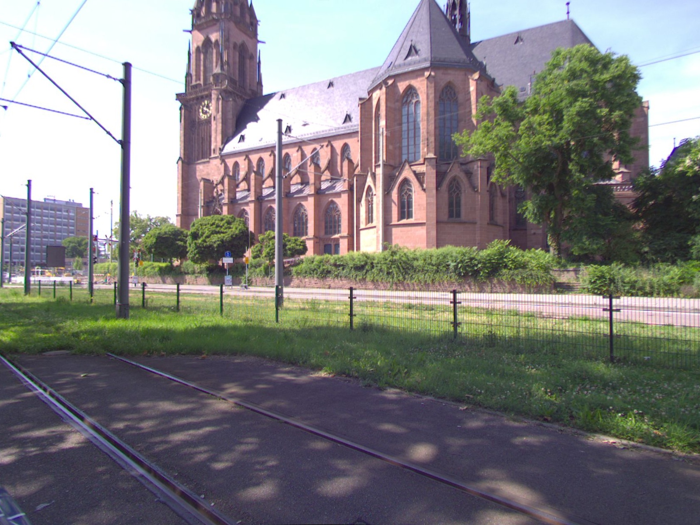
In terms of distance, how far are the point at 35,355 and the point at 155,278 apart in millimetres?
54828

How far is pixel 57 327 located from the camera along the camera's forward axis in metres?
11.1

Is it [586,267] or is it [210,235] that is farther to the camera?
[210,235]

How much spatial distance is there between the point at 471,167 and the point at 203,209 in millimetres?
42041

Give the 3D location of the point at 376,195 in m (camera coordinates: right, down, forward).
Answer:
(2.50, -6.30, 42.52)

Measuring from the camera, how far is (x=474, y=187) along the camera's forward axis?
1622 inches

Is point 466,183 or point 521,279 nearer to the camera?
point 521,279

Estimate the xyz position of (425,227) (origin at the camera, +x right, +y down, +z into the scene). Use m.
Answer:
(6.88, -3.12, 40.51)

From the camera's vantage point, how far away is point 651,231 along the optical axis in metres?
33.5

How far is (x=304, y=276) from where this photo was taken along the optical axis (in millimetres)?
41049

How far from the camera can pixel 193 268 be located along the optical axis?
53.1m

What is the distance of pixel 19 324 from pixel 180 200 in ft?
223

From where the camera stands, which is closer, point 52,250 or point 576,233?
point 576,233

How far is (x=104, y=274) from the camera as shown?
68.4 meters

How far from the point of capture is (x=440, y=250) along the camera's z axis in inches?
1293

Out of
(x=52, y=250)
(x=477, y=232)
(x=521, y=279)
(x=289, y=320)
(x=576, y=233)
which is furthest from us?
(x=52, y=250)

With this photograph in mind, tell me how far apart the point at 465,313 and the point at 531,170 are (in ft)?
61.6

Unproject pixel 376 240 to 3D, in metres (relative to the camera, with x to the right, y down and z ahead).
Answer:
(2.53, -2.04, 42.42)

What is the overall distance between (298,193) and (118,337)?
176 feet

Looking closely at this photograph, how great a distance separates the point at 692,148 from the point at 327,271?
26555 millimetres

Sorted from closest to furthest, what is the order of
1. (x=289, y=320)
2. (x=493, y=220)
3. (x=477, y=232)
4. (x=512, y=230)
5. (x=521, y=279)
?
(x=289, y=320) < (x=521, y=279) < (x=477, y=232) < (x=493, y=220) < (x=512, y=230)

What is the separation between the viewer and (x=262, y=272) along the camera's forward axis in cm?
4492

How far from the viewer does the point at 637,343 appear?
8.95m
